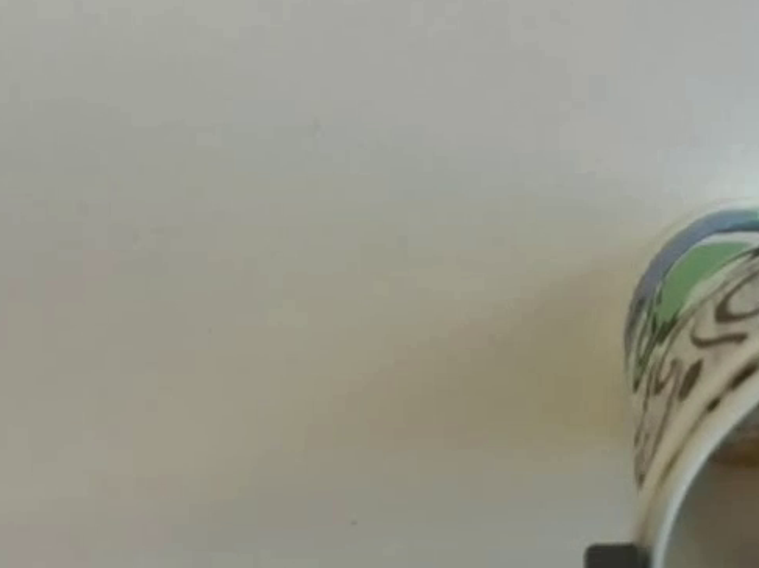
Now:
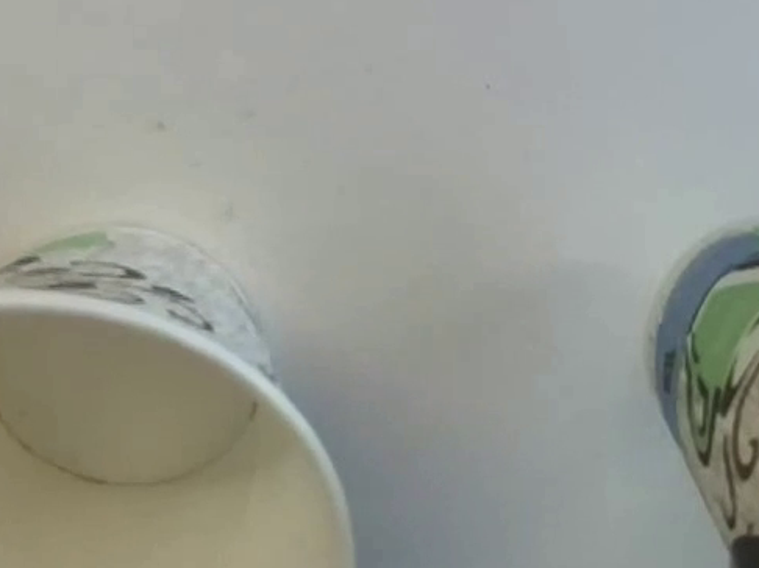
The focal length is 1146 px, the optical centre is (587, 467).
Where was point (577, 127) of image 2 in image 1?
out of view
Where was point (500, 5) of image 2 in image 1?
out of view
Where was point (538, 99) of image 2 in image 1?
out of view
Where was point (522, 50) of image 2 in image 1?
out of view
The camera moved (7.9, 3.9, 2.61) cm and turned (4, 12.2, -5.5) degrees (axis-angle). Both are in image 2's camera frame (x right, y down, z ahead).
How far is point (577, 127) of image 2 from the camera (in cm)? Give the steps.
Match in image 1: out of view, so can't triangulate
Depth ≈ 27.8 cm
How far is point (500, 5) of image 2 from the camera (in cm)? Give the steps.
Match in image 1: out of view, so can't triangulate
Depth ≈ 26.3 cm
